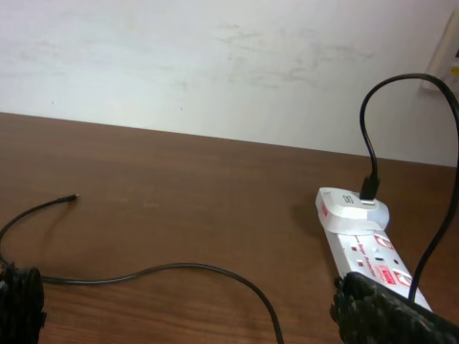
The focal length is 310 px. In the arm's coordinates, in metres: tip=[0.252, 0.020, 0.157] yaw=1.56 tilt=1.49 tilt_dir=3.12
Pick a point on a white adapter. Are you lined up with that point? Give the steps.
White adapter: at (353, 218)
Where the gripper would land, going straight down: below the picture
Gap right in the picture ≈ 0.181 m
Gap up in the picture ≈ 0.204 m
Picture right, in the arm's axes = (cos(yaw), sin(yaw)) = (cos(1.56), sin(1.56)) = (0.011, 1.000)
Picture up, in the arm's axes = (-sin(yaw), cos(yaw)) = (-1.000, 0.011)
Move = gap right · picture right + gap up · picture up = 0.181 · (0.011, 1.000) + 0.204 · (-1.000, 0.011) = (-0.202, 0.183) m
Target = tip + move = (0.252, 0.020) + (-0.202, 0.183) = (0.050, 0.203) m
Length of the move = √((-0.202)² + 0.183²) = 0.273 m
Lined up (within 0.02 m)? 0.273 ≥ 0.02, so no
